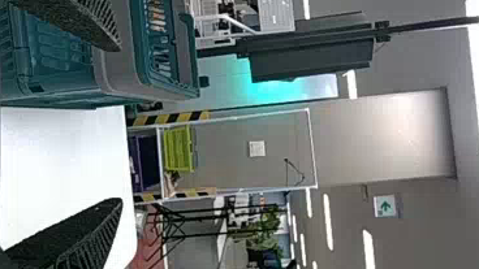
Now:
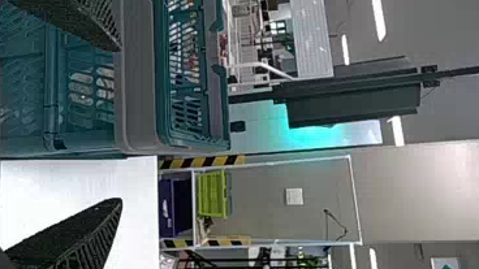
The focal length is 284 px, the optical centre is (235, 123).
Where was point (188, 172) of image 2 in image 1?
[152, 129]
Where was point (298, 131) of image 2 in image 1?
[261, 86]
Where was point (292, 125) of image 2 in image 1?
[255, 79]
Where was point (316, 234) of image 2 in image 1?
[277, 181]
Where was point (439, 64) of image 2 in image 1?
[391, 20]
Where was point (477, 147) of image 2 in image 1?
[418, 98]
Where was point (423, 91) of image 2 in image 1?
[376, 46]
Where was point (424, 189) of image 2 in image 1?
[372, 136]
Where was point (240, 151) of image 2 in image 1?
[204, 107]
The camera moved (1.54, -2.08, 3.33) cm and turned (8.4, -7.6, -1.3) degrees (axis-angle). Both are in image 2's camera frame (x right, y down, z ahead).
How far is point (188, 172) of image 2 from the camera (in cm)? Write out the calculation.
Match in image 1: (152, 129)
Lens distortion: small
Without the rotation = (152, 129) rotated by (-8.4, 7.6, 1.3) degrees = (190, 169)
Shift in y = 169 − 172 = -3 px, too small to triangulate
Depth by eye ≈ 214.3 cm
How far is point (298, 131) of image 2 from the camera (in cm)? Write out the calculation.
Match in image 1: (261, 86)
Lens distortion: small
Without the rotation = (261, 86) rotated by (-8.4, 7.6, 1.3) degrees = (300, 129)
Shift in x = 300 − 298 = 2 px, too small to triangulate
Depth by eye ≈ 231.9 cm
